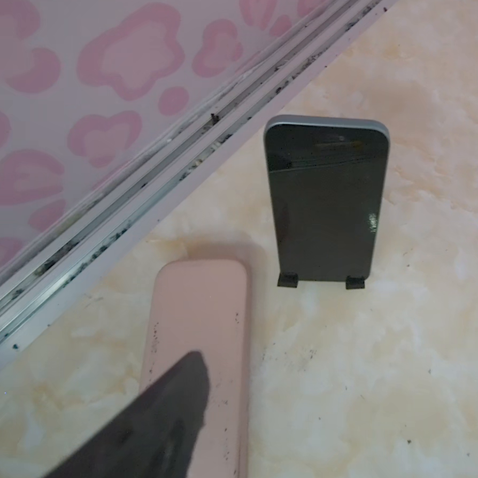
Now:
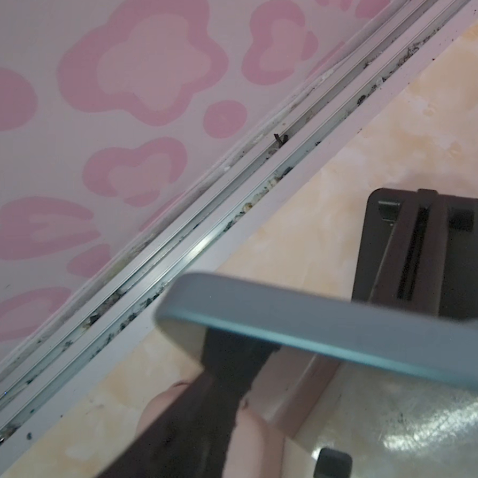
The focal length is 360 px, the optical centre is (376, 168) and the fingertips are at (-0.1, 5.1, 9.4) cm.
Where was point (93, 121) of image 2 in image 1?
[88, 92]
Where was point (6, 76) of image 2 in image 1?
[48, 54]
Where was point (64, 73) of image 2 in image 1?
[82, 56]
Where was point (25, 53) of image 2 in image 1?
[65, 40]
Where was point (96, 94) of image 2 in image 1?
[97, 73]
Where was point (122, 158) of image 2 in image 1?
[98, 124]
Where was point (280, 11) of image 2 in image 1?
[223, 27]
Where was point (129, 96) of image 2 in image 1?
[117, 76]
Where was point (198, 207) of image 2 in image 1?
[142, 171]
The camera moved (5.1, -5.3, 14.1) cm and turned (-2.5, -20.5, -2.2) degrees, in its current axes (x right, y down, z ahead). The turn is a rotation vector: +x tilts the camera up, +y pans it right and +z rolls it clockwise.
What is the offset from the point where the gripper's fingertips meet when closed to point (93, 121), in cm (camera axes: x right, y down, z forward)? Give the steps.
Same point in image 1: (88, 92)
Lens distortion: small
Without the rotation = (88, 92) rotated by (2.5, 20.5, 2.2) degrees = (259, 83)
Shift in x = 259 - 93 = 166 px
Pixels from centre = 259 - 376 = -117 px
Depth = (focal length * move right - pixels from centre * move ahead) / shift = (360 * 5.1 - (-117) * 14.1) / 166 = (1836 - (-1649.7)) / 166 = 3485.7 / 166 = 21.0 cm
Right of the camera = (x - centre x) * depth / focal length = (93 - 376) * 21.0 / 360 = -16.5 cm
Down from the camera = (y - centre y) * depth / focal length = (121 - 168) * 21.0 / 360 = -2.7 cm
Offset = (right, down, depth) - fingertips = (-16.5, -2.7, 21.0) - (-0.1, 5.1, 9.4) = (-16.4, -7.8, 11.6) cm
If I closed now, would that point be between the fingertips? no
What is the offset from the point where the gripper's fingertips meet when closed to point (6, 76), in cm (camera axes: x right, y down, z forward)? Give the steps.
Same point in image 1: (48, 54)
Lens distortion: small
Without the rotation = (48, 54) rotated by (2.5, 20.5, 2.2) degrees = (233, 54)
Shift in x = 233 - 6 = 227 px
Pixels from centre = 233 - 376 = -143 px
Depth = (focal length * move right - pixels from centre * move ahead) / shift = (360 * 5.1 - (-143) * 14.1) / 227 = (1836 - (-2016.3)) / 227 = 3852.3 / 227 = 17.0 cm
Right of the camera ~ -17.5 cm
Down from the camera ~ -4.1 cm
Offset = (right, down, depth) - fingertips = (-17.5, -4.1, 17.0) - (-0.1, 5.1, 9.4) = (-17.4, -9.2, 7.6) cm
If I closed now, would that point be between the fingertips? no
